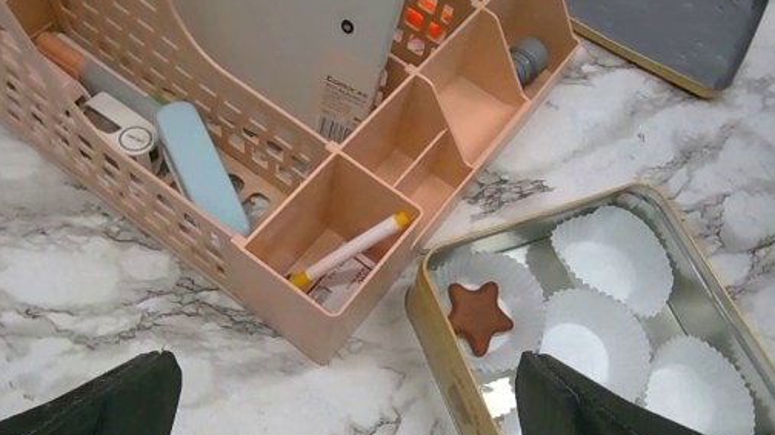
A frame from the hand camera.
To crop this photo so the white paper cup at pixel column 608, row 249 is cut out but the brown cookie stays in, which side should be trimmed: left or right? right
Which half of the picture (right or left) would you mask so that the white paper cup stays visible? left
From the camera's perspective, if the gripper moves sideways to knock the brown cookie aside, is the gripper side closest to the brown cookie its left or right? right
Once the picture is rotated 180 degrees, which would have the larger top-origin y pixel value, the brown cookie or the white paper cup? the white paper cup
